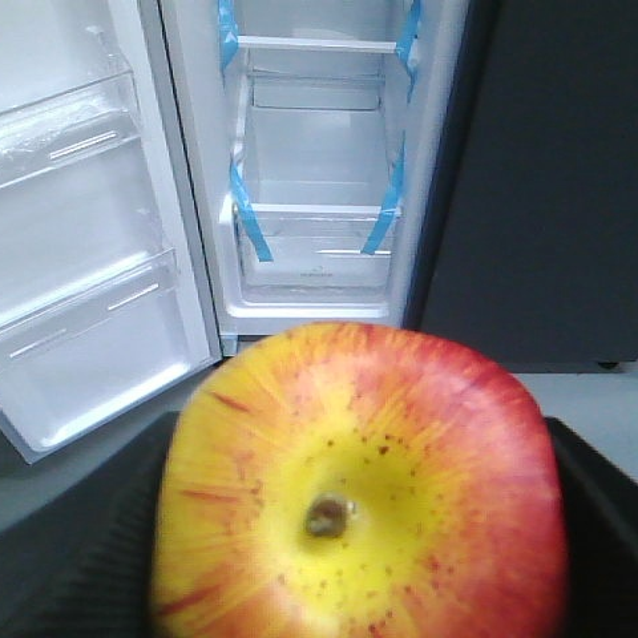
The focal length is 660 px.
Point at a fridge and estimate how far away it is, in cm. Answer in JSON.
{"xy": [180, 182], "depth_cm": 93.4}
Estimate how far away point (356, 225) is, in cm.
118.4
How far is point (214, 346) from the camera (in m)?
1.253
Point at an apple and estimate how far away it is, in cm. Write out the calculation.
Pixel: (359, 485)
Edge pixels: (162, 480), (557, 480)
Size in pixels = 557 - 162 = 395 px
True size ≈ 5.1 cm
Distance = focal length · true size / size in pixels = 660 · 5.1 / 395 = 8.5 cm
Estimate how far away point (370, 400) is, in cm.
9.9
